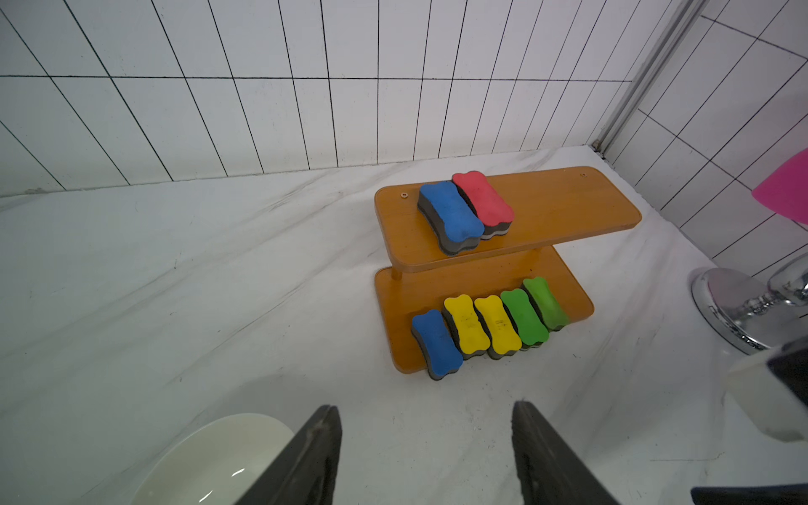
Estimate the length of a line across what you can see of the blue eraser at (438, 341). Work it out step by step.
Actual size: about 3.6 cm
Edge pixels: (421, 350), (450, 336)
Size in the image = sqrt((450 - 421)^2 + (350 - 336)^2) = 32 px
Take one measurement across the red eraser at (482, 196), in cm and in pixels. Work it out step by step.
Actual size: about 6.9 cm
Edge pixels: (469, 172), (503, 234)
Size in the image = sqrt((503 - 469)^2 + (234 - 172)^2) = 71 px
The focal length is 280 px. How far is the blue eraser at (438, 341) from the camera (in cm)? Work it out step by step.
Depth = focal length * actual size / size in the image = 280 * 3.6 / 32 = 31.5 cm
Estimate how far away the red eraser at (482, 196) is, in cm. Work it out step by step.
Depth = focal length * actual size / size in the image = 280 * 6.9 / 71 = 27.2 cm
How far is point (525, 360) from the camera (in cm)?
35.1
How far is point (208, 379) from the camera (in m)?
0.290
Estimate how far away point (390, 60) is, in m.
0.447
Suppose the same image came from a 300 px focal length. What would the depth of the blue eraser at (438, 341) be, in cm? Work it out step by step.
Depth = focal length * actual size / size in the image = 300 * 3.6 / 32 = 33.8 cm
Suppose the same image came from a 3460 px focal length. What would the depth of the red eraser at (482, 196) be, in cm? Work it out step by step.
Depth = focal length * actual size / size in the image = 3460 * 6.9 / 71 = 336.3 cm
